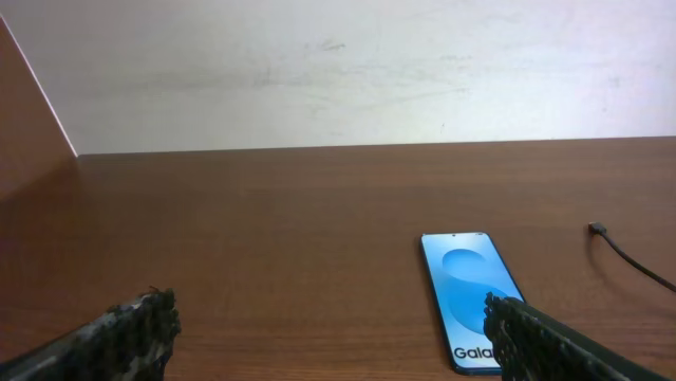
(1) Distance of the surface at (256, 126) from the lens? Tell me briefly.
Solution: Roughly 25 inches from the viewpoint.
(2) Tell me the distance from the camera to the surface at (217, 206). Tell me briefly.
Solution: It's about 19 inches away.
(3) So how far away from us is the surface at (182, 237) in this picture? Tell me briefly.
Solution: Roughly 17 inches from the viewpoint.
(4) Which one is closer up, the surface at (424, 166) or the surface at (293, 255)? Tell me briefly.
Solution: It's the surface at (293, 255).
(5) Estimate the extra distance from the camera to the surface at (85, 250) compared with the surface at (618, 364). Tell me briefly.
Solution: 14 inches behind.
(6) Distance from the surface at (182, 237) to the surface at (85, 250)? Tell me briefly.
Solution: Somewhere around 5 inches.
